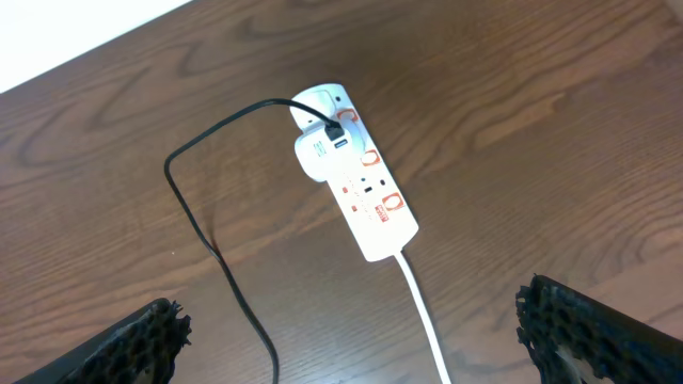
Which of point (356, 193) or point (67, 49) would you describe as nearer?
point (356, 193)

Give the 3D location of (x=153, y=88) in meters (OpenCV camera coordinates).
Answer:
(-0.240, -0.133, 0.447)

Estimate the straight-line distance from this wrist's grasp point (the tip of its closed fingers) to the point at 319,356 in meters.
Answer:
0.310

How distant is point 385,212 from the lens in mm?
361

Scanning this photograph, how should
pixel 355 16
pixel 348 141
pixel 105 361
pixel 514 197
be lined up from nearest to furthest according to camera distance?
pixel 105 361
pixel 348 141
pixel 514 197
pixel 355 16

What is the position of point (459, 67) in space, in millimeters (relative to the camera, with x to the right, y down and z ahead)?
(144, -146, 410)

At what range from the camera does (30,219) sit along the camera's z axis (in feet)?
1.413

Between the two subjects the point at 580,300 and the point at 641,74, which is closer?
the point at 580,300

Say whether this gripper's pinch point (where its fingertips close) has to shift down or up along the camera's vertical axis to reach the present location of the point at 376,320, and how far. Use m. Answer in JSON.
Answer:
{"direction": "down", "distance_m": 0.104}

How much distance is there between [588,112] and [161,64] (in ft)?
1.717

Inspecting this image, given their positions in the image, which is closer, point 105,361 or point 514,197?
point 105,361

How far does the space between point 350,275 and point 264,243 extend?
10.5 cm

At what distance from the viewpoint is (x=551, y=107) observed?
15.38 inches

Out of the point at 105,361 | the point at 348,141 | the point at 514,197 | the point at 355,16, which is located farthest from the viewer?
the point at 355,16

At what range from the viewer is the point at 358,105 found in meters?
0.414

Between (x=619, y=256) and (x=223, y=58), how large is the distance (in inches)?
20.03

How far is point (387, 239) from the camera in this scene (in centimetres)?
35.7

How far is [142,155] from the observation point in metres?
0.431

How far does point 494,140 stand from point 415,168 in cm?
9.4

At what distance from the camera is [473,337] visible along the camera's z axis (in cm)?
35.7

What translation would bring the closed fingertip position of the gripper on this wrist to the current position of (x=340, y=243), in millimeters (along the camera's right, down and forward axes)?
(3, 25, 292)

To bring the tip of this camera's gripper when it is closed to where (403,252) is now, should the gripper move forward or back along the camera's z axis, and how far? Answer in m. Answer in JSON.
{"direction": "forward", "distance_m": 0.284}

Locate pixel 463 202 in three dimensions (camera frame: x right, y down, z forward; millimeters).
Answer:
(138, 13, 382)

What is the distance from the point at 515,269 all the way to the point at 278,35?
39.5 centimetres

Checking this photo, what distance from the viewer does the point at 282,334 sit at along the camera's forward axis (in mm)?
376

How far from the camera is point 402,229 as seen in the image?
14.14 inches

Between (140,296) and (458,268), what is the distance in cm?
36.2
